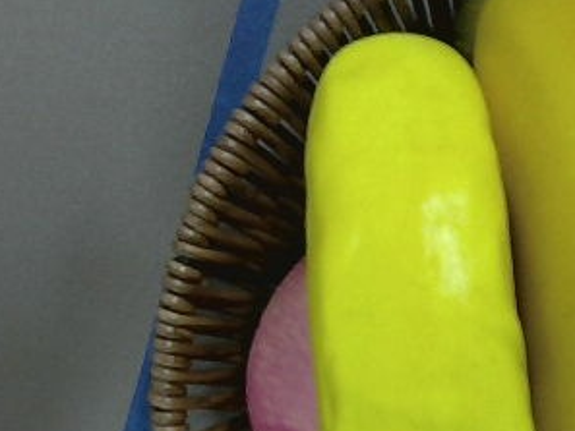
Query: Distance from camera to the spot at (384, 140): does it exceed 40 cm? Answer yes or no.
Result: No.
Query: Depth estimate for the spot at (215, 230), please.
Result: 21.0 cm.
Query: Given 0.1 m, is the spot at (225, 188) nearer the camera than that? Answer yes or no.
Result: No.
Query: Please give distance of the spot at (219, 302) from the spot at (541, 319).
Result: 9.1 cm.
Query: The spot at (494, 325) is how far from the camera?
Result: 14.3 cm.
